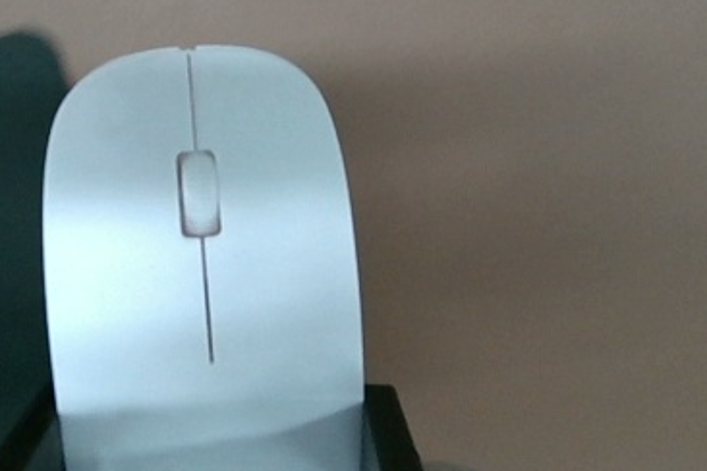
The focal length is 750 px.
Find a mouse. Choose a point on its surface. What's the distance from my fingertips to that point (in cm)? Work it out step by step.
Where the fingertips would meet: at (217, 420), depth ≈ 16.4 cm
Mouse: at (205, 302), depth ≈ 13.7 cm
Ahead = object depth - fingertip depth = 13.7 - 16.4 = -2.7 cm
Right of the fingertips ≈ 0.0 cm
Down from the fingertips ≈ -3.2 cm
Total distance = √(ahead² + right² + down²) = √((-2.7)² + 0.0² + (-3.2)²) = 4.2 cm
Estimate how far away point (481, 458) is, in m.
0.280
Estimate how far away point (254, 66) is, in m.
0.146
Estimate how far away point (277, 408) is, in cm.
14.0
